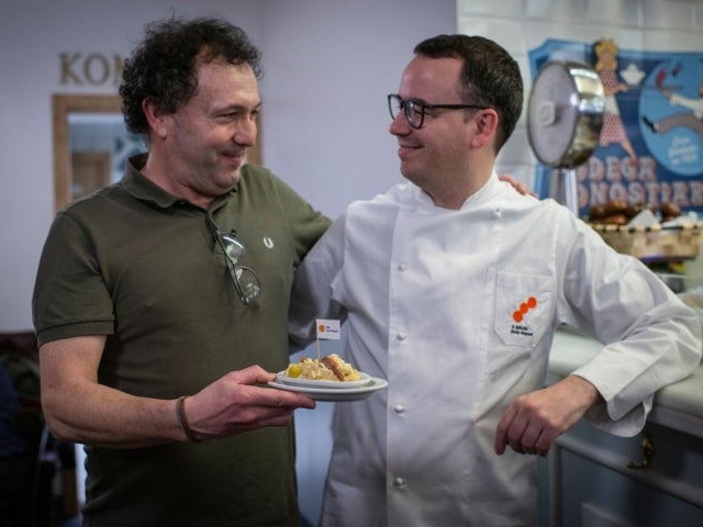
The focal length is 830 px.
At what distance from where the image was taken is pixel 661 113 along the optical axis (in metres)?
3.30

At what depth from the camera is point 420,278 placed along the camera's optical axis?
1714 mm

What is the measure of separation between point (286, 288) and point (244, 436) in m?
0.33

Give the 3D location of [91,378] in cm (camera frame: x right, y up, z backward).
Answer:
(-47, -21, -151)

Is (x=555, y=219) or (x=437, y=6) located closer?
(x=555, y=219)

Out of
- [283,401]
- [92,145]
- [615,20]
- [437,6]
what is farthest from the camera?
[92,145]

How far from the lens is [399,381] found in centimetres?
168

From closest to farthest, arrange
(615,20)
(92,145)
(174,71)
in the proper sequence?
1. (174,71)
2. (615,20)
3. (92,145)

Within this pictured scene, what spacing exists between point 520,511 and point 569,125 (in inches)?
50.0

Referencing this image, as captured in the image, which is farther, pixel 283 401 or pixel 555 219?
pixel 555 219

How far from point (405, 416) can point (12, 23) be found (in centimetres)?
539

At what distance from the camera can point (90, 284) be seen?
60.1 inches

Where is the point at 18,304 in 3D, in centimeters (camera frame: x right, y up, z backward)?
(-246, -30, -608)

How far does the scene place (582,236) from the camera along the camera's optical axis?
171 centimetres

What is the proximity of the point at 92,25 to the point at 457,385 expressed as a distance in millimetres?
5316

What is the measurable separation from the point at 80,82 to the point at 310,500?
13.5 ft

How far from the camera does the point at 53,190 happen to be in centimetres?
612

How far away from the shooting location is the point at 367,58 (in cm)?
477

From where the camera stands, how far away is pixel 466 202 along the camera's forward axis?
177 cm

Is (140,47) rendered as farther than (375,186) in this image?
No

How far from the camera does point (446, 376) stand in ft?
5.44

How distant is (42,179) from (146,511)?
4995 millimetres

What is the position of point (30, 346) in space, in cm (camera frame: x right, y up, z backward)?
(-200, -52, -514)
